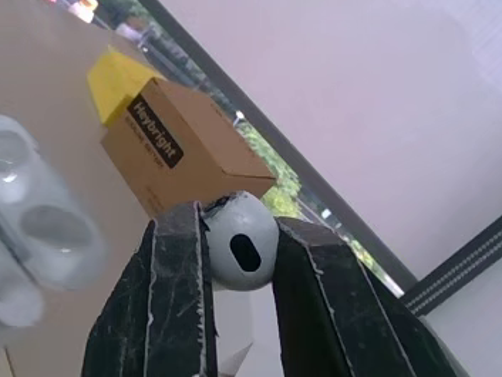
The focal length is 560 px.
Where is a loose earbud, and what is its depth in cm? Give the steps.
Pixel: (241, 241)
Edges: (236, 192), (249, 289)
Size in pixels = sqrt((249 - 236)^2 + (289 - 192)^2) = 98 px
Actual size: about 1.7 cm
Distance from the camera = focal length * actual size / size in pixels = 560 * 1.7 / 98 = 9.7 cm
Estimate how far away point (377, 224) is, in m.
0.803
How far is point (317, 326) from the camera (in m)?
0.067
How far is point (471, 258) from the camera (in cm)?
70.7
